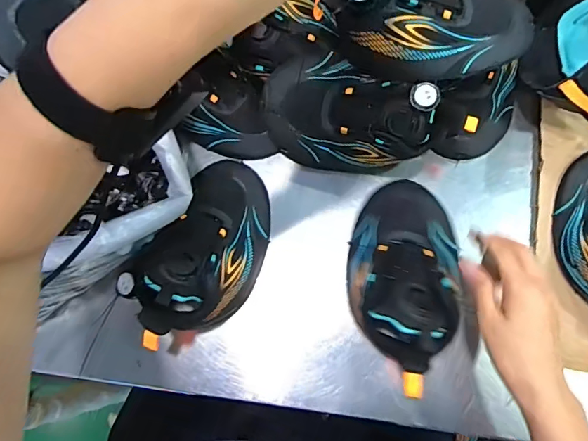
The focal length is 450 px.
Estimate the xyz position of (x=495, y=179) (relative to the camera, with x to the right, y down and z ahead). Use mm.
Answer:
(229, -46, 499)

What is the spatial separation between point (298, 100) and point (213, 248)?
0.174 meters

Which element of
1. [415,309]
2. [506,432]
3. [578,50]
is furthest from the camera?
[578,50]

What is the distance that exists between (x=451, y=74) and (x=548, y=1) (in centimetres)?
21.5

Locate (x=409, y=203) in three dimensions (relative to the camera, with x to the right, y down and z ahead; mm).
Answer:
(125, -18, 477)

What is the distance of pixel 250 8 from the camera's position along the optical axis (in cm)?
21.5

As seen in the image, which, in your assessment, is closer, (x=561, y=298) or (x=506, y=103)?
(x=561, y=298)

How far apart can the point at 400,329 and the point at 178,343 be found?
0.759 ft

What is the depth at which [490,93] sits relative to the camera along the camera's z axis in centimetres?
49.2

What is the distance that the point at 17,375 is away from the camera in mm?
256

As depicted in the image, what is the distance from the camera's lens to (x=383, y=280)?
1.369ft

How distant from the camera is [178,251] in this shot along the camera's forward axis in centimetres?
43.0

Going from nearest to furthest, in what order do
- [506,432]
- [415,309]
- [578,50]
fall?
[415,309] → [506,432] → [578,50]

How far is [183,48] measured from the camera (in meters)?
0.221

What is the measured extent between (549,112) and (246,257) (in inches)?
14.86

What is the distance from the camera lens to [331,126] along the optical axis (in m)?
0.461

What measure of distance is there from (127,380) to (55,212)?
0.257 meters

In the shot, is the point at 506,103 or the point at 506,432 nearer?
the point at 506,432

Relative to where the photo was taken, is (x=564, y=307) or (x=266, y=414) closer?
(x=564, y=307)

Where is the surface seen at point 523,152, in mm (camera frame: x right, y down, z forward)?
(263, -78, 501)

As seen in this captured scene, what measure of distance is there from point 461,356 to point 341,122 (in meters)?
0.270

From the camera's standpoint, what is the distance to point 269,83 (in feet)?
1.547

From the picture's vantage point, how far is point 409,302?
398 millimetres
